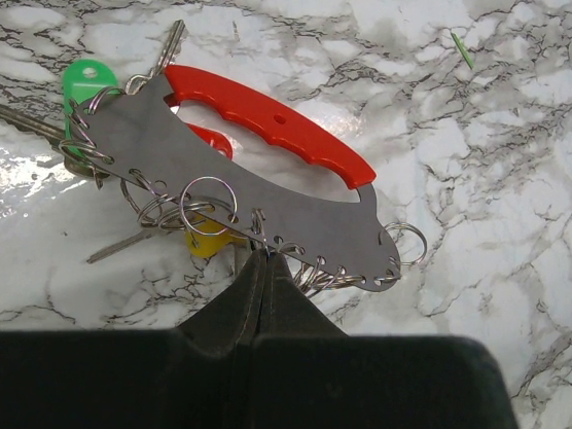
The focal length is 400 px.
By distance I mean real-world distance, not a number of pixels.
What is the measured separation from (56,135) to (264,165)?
99 millimetres

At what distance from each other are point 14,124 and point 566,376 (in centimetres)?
41.6

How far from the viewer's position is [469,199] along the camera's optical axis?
0.276 metres

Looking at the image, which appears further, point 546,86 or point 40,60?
point 546,86

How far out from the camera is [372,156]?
244mm

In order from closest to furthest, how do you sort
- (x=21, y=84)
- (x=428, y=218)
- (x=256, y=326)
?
(x=256, y=326) < (x=21, y=84) < (x=428, y=218)

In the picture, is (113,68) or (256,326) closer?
(256,326)

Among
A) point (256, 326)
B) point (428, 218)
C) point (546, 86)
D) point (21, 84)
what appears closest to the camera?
point (256, 326)

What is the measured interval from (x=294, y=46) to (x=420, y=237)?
0.141 metres

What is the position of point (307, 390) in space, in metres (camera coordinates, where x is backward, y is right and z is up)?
(-0.031, 0.002, -0.014)

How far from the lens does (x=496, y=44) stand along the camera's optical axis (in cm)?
28.0

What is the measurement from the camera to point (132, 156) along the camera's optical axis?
0.510 feet

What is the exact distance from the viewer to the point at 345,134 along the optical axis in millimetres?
235

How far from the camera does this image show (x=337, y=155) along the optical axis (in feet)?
0.696

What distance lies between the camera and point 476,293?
0.929 feet

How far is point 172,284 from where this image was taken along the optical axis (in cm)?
20.1

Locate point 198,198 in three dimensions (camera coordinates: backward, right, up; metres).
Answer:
(-0.158, -0.034, 0.006)

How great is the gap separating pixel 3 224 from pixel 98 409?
178mm

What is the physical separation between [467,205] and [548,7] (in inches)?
6.64

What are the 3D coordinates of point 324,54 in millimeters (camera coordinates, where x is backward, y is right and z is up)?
(-228, 22, 91)

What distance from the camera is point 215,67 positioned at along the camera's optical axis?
0.669ft

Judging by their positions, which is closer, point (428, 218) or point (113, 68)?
point (113, 68)

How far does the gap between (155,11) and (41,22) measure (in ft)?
0.163
